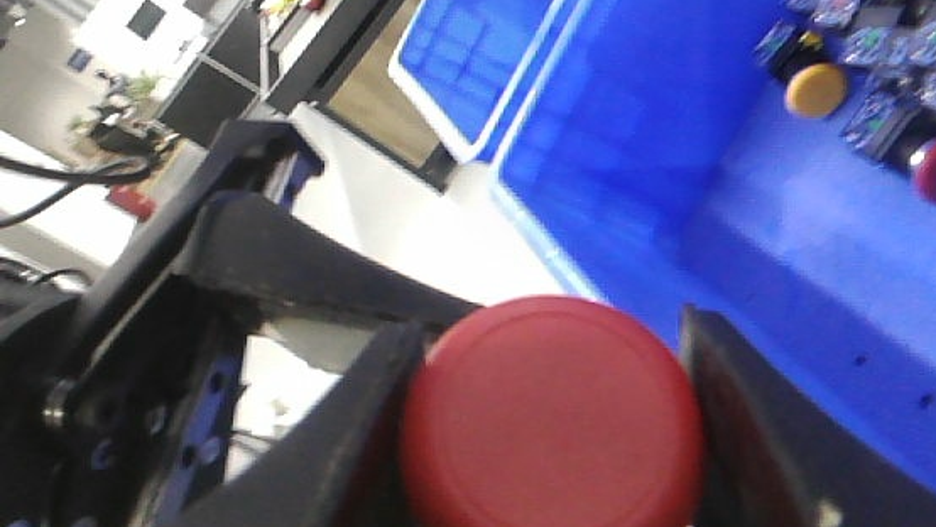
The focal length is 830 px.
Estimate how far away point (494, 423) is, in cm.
10.1
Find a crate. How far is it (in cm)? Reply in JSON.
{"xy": [663, 179], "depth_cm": 61.2}
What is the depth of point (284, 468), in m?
0.08
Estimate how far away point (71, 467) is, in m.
0.15
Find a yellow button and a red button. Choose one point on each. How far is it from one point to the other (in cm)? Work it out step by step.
Yellow button: pixel (816, 92), depth ~ 54.0 cm
Red button: pixel (553, 424), depth ~ 10.2 cm
Difference across the image ~ 19.4 cm
Depth difference = 54.0 - 10.2 = 43.8 cm
Straight-line distance = sqrt(difference across the image**2 + depth difference**2) = sqrt(19.4**2 + 43.8**2) = 47.9 cm
